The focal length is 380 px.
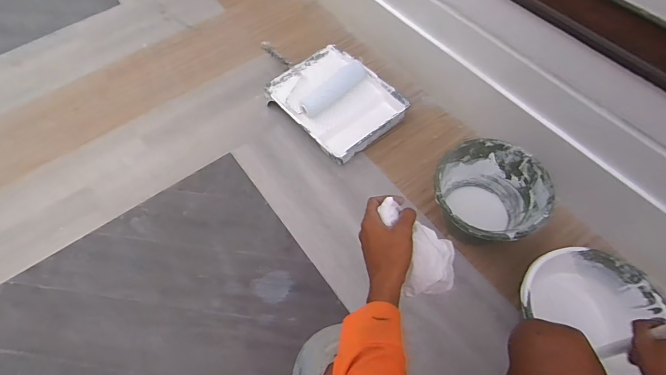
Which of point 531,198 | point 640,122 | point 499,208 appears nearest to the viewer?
point 640,122

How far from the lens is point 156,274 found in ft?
3.237

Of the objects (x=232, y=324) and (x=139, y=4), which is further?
(x=139, y=4)

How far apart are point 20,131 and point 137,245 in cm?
59.0

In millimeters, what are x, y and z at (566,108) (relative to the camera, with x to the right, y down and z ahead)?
(540, -181, 870)

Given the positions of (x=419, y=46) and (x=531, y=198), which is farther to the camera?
(x=419, y=46)

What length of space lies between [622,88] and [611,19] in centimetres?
14.8

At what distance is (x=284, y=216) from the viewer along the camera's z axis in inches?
39.14

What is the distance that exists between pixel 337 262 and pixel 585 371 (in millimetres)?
539

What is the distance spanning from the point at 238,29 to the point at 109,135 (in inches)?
22.62

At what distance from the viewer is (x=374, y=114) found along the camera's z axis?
1119 mm

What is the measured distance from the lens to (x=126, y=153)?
1.118 m

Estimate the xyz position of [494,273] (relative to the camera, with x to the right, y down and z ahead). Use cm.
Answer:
(41.1, 21.8, 95.9)

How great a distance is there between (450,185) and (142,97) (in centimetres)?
106.3

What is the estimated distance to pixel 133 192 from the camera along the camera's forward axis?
40.94 inches

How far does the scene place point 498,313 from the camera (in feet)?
2.816

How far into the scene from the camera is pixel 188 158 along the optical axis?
1.090m

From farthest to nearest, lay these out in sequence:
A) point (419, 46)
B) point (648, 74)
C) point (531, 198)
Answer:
1. point (419, 46)
2. point (531, 198)
3. point (648, 74)

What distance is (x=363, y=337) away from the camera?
441 mm

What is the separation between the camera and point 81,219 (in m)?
1.009

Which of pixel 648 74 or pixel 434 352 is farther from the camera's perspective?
pixel 434 352

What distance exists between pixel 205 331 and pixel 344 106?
2.328 feet

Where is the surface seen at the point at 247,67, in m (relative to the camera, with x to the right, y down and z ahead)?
(-0.288, -0.405, 1.270)
